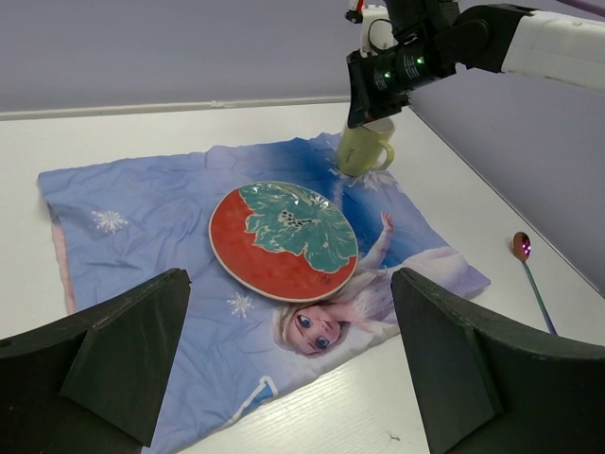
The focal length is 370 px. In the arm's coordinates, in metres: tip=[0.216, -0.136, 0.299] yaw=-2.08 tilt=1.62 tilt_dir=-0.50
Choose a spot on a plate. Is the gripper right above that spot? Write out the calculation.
Plate: at (280, 236)
Going straight down, the gripper lands at: (222, 443)
Error right in the picture ≈ 0.045 m
Error up in the picture ≈ 0.267 m
Picture right, in the arm's axes = (cos(yaw), sin(yaw)) = (cos(-2.08), sin(-2.08)) = (-0.487, -0.873)
Picture up, in the arm's axes = (-sin(yaw), cos(yaw)) = (0.873, -0.487)
Move = error right × picture right + error up × picture up = 0.045 × (-0.487, -0.873) + 0.267 × (0.873, -0.487) = (0.211, -0.169) m
Target = tip + move = (0.216, -0.136) + (0.211, -0.169) = (0.427, -0.305) m
Distance to move = √(0.211² + (-0.169)²) = 0.270 m
Lined up (within 0.02 m)? 0.270 ≥ 0.02, so no
